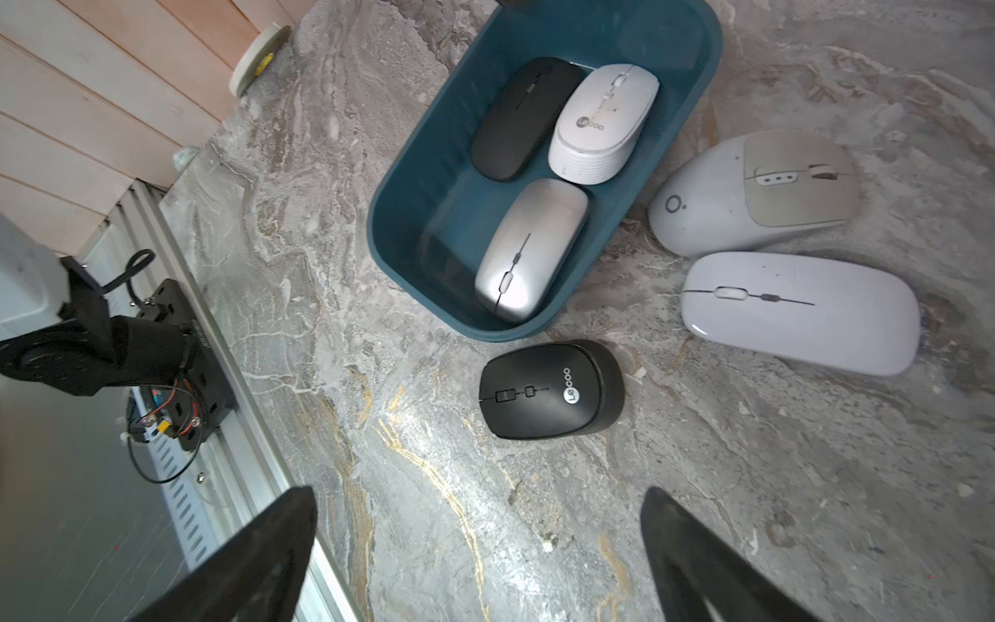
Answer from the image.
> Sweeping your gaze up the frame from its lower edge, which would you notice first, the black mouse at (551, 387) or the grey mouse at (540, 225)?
the black mouse
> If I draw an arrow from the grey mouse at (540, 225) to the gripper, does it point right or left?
left
